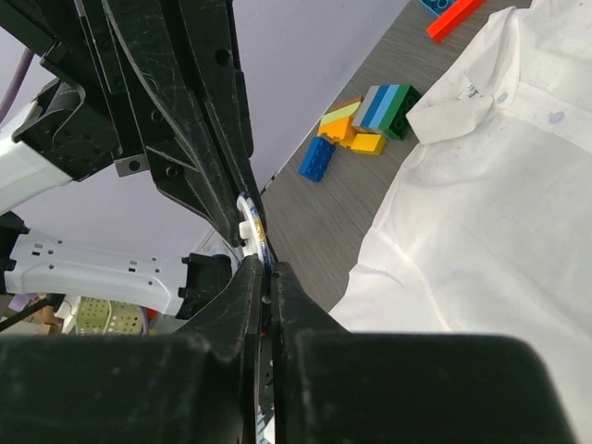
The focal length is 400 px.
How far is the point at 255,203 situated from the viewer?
165 millimetres

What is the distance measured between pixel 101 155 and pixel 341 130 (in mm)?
373

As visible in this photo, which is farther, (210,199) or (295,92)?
(295,92)

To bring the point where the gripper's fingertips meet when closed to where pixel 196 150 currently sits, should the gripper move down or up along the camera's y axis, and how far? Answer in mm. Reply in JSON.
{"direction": "up", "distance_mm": 47}

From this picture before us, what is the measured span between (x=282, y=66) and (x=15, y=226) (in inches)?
19.50

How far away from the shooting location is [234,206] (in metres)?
0.161

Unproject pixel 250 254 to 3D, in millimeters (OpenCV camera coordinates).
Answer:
(-17, 12, 146)

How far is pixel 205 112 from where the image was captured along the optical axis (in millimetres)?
173

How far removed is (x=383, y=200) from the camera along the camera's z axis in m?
0.508

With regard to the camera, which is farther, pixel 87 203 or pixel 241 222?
pixel 87 203

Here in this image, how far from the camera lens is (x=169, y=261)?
49.8 centimetres

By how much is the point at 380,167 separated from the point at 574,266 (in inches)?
10.59

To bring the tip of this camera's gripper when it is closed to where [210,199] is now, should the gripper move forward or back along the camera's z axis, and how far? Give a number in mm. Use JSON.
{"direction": "forward", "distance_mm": 29}

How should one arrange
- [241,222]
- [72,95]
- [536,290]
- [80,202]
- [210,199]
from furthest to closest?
1. [80,202]
2. [536,290]
3. [72,95]
4. [210,199]
5. [241,222]

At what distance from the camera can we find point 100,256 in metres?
0.463

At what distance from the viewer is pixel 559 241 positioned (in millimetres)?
335

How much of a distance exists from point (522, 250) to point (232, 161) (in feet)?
0.958

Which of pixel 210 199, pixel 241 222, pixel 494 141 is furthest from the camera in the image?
pixel 494 141

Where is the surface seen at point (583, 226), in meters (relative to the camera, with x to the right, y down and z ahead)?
(0.227, 0.003, 0.327)

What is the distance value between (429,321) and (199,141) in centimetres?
30.8

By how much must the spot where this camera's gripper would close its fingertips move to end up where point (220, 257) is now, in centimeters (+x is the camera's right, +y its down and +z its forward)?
(-9.3, 3.2, 39.7)

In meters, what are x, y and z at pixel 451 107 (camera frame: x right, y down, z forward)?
(0.174, -0.128, 0.457)

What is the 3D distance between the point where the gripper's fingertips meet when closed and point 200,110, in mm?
75

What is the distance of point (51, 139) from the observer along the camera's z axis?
28.3 cm

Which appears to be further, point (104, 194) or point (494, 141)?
point (104, 194)

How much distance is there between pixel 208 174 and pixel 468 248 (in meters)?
0.305

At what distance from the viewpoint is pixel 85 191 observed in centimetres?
71.4
